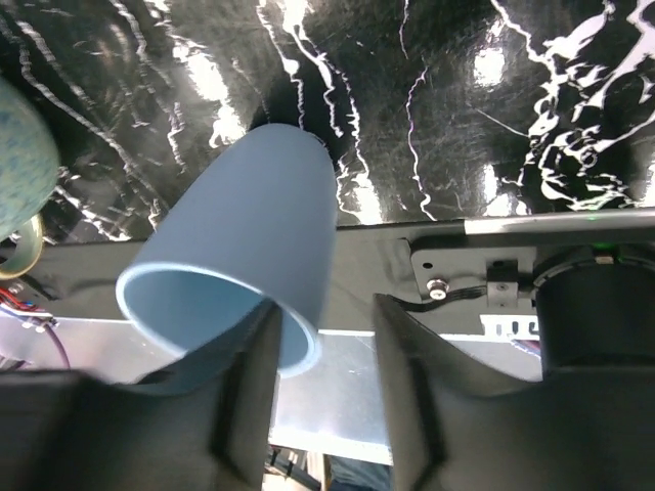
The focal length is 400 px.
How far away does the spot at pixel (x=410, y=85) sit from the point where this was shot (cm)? 17.2 cm
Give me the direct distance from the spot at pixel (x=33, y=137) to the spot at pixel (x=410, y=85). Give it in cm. 20.4 cm
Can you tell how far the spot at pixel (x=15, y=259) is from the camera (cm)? 27.1 cm
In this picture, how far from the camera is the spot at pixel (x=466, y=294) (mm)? 259 mm
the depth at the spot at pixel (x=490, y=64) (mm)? 158 mm
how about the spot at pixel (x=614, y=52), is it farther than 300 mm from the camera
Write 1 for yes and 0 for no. 0
